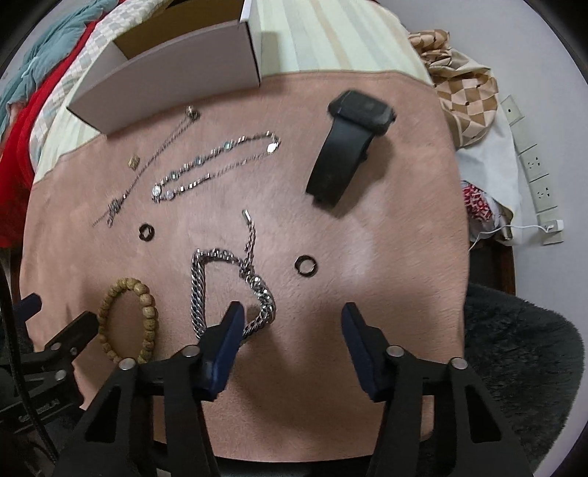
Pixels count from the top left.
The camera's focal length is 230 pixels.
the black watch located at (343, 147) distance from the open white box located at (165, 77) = 6.1 inches.
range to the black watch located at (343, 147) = 4.2 inches.
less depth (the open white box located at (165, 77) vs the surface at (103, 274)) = The open white box located at (165, 77).
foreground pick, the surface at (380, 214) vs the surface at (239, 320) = The surface at (239, 320).
